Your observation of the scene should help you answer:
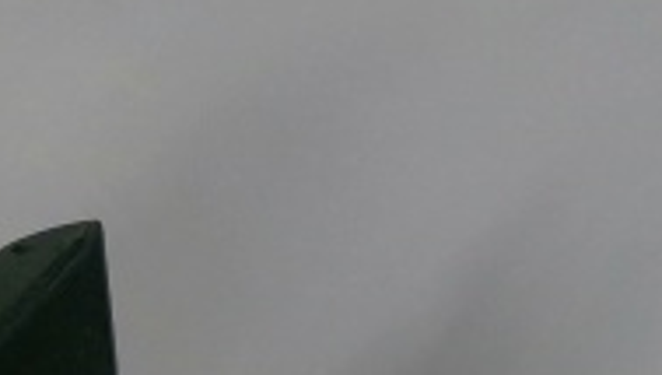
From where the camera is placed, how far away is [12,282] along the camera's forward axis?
3.16 inches

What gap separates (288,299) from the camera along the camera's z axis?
181 millimetres

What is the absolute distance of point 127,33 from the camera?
0.235 meters

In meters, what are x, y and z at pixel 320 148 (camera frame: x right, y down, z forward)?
(-0.003, -0.010, 0.201)

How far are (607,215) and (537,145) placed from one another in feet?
0.083

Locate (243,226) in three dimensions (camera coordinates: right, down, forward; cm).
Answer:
(-2.2, 1.0, 19.3)

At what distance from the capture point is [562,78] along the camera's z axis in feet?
0.659

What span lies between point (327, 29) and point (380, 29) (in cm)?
1.5

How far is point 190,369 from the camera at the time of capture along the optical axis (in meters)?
0.175

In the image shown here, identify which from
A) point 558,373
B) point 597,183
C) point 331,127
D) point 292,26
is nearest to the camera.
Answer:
point 558,373

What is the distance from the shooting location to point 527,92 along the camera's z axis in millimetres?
200

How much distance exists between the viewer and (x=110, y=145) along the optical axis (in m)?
0.213

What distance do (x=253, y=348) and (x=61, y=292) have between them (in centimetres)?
9.7

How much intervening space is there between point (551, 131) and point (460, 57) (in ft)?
0.111

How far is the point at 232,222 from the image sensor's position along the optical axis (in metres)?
0.194

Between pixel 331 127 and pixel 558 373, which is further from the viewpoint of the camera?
pixel 331 127

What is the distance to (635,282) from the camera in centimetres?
16.9

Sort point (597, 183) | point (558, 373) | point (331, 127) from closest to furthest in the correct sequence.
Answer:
point (558, 373), point (597, 183), point (331, 127)

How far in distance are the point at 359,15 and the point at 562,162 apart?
7.5 centimetres

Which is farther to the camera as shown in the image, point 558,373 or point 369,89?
point 369,89

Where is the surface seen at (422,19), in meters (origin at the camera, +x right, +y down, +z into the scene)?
(0.026, -0.048, 0.219)
